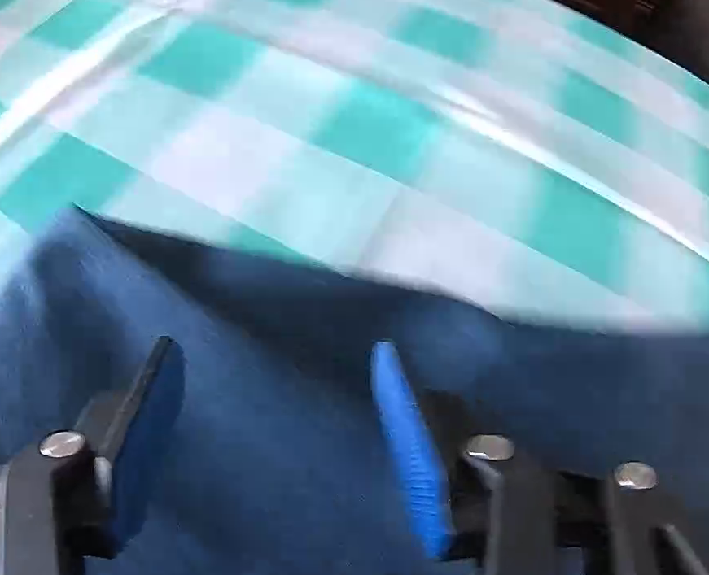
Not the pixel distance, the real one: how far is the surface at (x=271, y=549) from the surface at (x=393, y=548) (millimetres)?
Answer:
40 mm
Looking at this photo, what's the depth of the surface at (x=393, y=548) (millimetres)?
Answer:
151 mm, roughly.
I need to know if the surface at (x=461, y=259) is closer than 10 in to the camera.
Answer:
yep
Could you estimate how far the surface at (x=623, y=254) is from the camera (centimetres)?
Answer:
Around 23.3 cm.
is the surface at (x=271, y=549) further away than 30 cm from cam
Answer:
nope
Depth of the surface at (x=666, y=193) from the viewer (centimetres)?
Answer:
Its depth is about 26.1 cm.
